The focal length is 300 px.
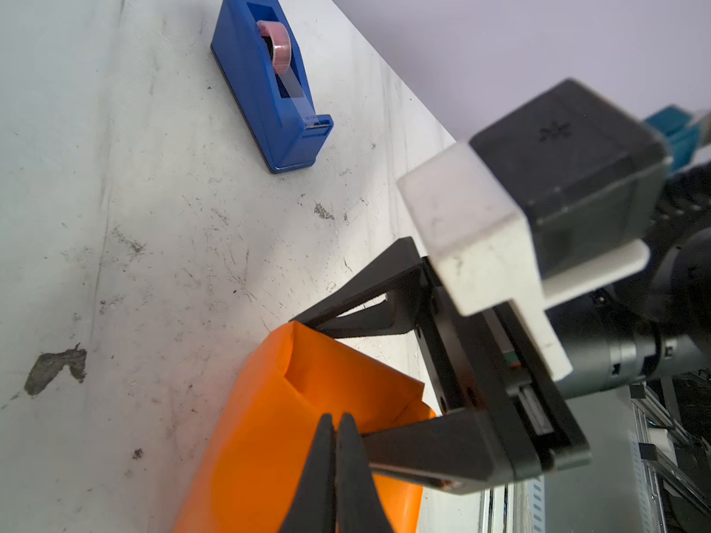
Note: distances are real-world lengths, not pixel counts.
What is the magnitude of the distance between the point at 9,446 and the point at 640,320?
12.99 inches

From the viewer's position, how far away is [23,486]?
0.528ft

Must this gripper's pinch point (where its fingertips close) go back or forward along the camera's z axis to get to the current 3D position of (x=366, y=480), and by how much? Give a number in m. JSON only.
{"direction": "back", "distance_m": 0.026}

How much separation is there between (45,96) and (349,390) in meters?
0.30

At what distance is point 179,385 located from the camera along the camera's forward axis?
219 millimetres

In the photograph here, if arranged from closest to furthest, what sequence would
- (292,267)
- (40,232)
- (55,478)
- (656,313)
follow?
(656,313), (55,478), (40,232), (292,267)

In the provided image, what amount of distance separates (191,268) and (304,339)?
0.490 ft

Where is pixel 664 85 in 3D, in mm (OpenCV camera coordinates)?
(499, -275, 514)

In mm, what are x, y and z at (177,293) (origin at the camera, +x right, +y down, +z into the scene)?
(-144, 20, 235)

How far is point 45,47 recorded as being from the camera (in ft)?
0.73

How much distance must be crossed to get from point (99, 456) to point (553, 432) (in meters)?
0.25

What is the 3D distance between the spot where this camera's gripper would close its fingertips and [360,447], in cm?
1.8

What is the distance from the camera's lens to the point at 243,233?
0.28 meters

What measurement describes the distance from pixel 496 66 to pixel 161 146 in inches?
22.05

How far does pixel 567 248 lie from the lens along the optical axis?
0.07 meters

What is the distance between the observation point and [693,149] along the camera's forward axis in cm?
7.4

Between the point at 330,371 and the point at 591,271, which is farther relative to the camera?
the point at 330,371

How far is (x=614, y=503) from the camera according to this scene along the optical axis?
1.829 feet

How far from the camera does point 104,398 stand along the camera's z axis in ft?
0.63

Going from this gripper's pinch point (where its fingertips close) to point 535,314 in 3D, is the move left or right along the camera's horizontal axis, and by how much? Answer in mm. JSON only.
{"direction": "right", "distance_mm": 55}

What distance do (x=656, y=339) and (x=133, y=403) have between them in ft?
0.97

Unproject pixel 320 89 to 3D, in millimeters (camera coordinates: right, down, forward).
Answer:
(-49, -226, 406)

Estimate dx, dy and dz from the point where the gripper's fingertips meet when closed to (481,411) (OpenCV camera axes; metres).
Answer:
(0.052, -0.001, 0.018)

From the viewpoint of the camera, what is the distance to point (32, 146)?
0.20 metres

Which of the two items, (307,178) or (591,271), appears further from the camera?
(307,178)

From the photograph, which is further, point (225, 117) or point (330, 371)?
point (225, 117)

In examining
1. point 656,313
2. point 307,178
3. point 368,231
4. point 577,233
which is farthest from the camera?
point 368,231
